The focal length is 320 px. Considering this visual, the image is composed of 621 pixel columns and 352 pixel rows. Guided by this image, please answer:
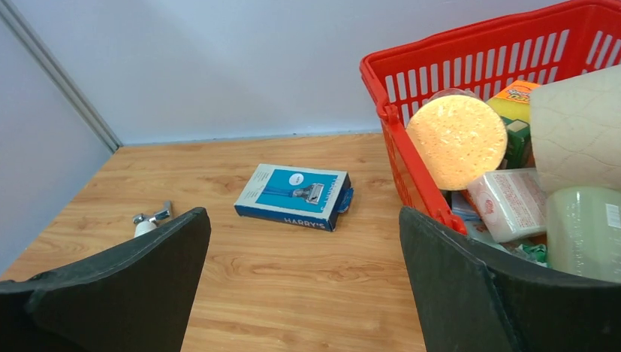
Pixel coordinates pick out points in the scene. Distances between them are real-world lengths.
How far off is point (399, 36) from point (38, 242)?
86.4 centimetres

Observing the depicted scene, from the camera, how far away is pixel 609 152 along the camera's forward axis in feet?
0.87

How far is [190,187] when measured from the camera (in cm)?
71.0

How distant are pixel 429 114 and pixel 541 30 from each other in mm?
224

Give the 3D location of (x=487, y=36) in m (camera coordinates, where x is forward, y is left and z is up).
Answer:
(0.428, -0.235, 0.185)

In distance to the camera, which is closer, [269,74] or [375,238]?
[375,238]

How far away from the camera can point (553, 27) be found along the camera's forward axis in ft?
1.41

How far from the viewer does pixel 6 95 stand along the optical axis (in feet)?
2.31

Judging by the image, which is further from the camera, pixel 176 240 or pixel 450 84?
pixel 450 84

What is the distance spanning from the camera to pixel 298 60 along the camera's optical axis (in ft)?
2.15

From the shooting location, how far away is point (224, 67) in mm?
703

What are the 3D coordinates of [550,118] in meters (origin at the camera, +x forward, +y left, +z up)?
(0.290, -0.215, 0.052)

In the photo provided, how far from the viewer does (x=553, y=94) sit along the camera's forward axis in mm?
301

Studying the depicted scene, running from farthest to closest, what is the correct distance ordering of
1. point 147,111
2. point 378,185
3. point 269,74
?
1. point 147,111
2. point 269,74
3. point 378,185

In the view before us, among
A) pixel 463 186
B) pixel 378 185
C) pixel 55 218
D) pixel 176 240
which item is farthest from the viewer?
pixel 55 218

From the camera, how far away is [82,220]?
2.340ft

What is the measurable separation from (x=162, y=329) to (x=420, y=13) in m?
0.60

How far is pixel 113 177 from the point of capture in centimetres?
81.1

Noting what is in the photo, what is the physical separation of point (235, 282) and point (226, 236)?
0.10m

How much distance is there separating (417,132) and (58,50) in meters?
0.87

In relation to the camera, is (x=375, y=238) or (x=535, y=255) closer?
(x=535, y=255)

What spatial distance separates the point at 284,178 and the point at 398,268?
0.870 feet

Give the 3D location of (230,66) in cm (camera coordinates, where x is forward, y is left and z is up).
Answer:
(69.8, 17.5, 23.8)
